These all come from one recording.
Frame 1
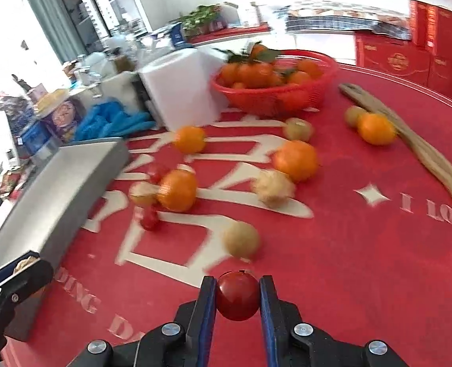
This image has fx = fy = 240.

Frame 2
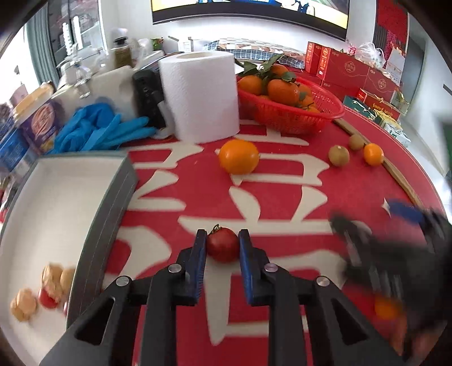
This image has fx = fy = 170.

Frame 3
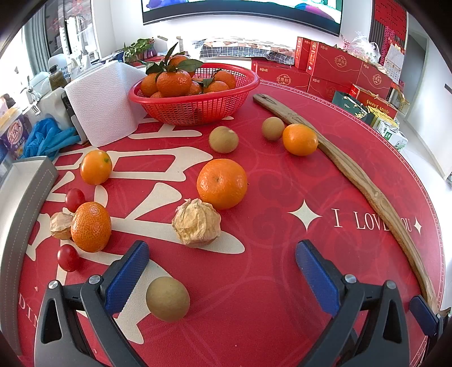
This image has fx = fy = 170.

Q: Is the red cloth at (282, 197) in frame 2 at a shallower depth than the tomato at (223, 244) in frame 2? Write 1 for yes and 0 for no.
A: 0
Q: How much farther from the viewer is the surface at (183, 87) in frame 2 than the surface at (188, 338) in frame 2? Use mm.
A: 56 mm behind.
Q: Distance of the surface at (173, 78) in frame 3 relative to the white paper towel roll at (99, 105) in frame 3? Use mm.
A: Approximately 92 mm.
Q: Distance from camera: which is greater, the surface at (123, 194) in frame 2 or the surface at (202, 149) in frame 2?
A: The surface at (202, 149) in frame 2, I'd say.
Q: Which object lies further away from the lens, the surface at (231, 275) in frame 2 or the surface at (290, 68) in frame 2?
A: My answer is the surface at (290, 68) in frame 2.
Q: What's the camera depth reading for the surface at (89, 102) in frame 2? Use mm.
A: I'd estimate 163 mm.
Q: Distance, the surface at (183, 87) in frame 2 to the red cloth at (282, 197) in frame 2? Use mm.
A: It comes to 140 mm.
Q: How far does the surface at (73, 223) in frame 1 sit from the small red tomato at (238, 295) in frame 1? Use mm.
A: 240 mm
